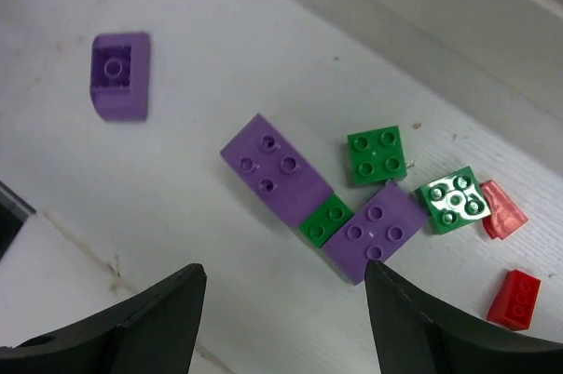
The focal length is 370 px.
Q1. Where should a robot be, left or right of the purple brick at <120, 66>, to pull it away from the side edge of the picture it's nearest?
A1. right

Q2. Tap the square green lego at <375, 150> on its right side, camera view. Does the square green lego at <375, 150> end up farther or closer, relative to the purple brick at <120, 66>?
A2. closer

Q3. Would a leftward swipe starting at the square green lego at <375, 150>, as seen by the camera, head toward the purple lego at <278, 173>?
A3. yes

